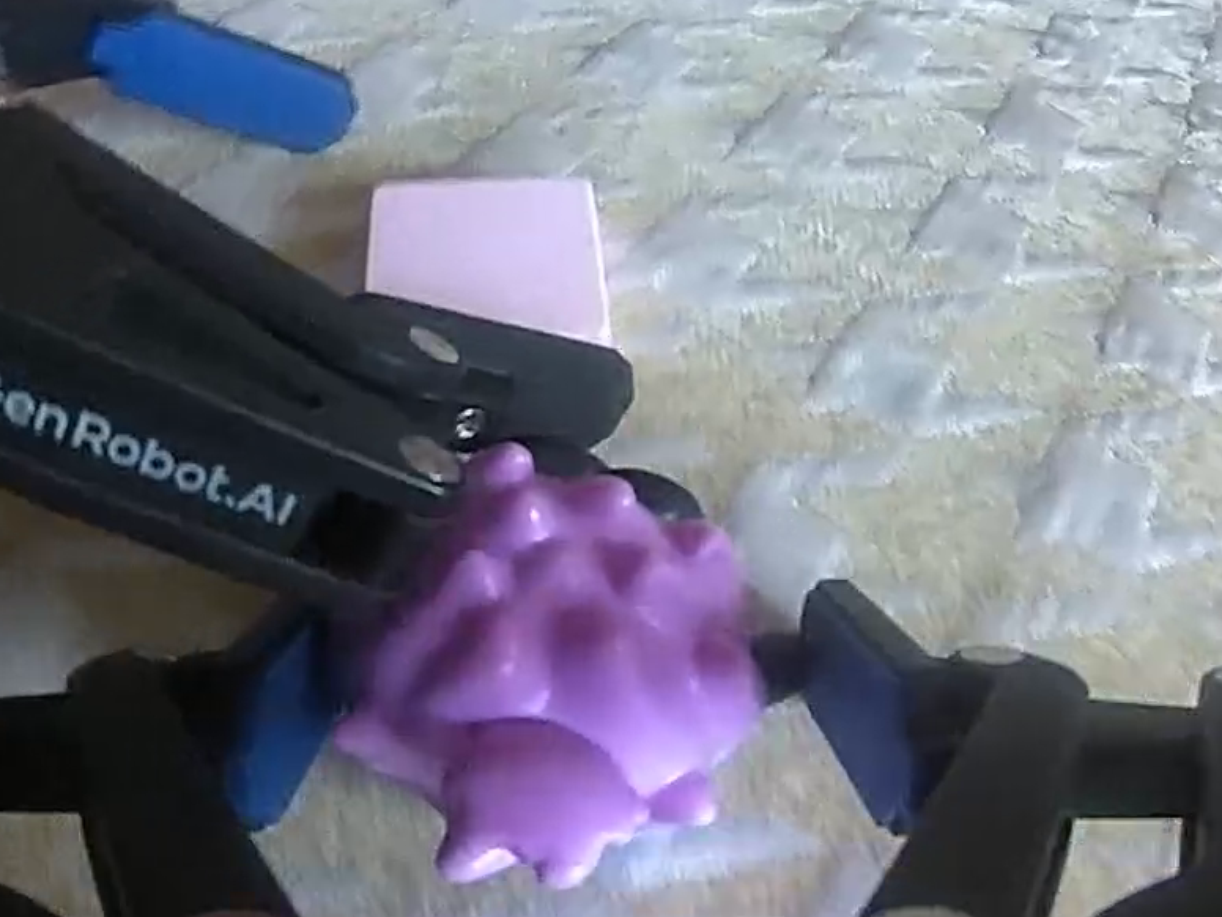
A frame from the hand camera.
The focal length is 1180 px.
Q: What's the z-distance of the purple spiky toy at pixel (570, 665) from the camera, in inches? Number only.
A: 4.7
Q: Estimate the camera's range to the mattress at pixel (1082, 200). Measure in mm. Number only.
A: 241
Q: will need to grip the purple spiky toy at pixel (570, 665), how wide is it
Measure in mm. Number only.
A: 41
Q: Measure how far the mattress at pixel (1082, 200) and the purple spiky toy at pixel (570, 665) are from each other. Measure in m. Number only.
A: 0.176
